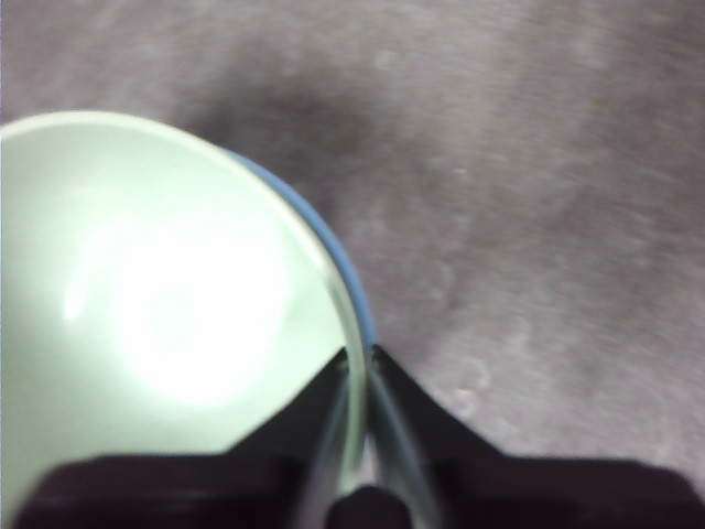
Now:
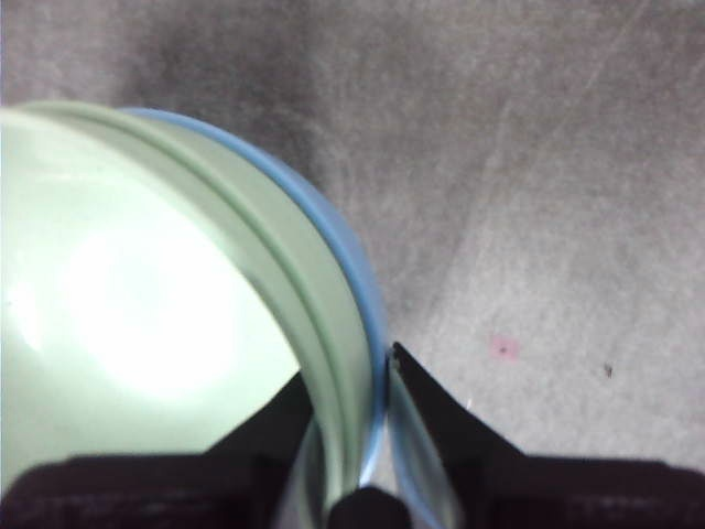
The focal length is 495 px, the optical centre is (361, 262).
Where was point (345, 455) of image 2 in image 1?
moved
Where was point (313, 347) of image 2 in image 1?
moved
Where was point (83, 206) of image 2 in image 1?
hidden
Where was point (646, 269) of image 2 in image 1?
out of view
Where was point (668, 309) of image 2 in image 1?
out of view
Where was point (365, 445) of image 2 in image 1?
moved
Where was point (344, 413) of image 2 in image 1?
moved
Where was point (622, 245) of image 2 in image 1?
out of view
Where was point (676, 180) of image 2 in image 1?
out of view
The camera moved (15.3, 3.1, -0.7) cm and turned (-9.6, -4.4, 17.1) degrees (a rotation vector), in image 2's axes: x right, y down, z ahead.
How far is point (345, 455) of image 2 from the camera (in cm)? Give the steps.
Match in image 1: it moved, so can't triangulate
Depth ≈ 10.4 cm
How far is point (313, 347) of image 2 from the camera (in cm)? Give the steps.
Match in image 1: it moved, so can't triangulate
Depth ≈ 9.6 cm
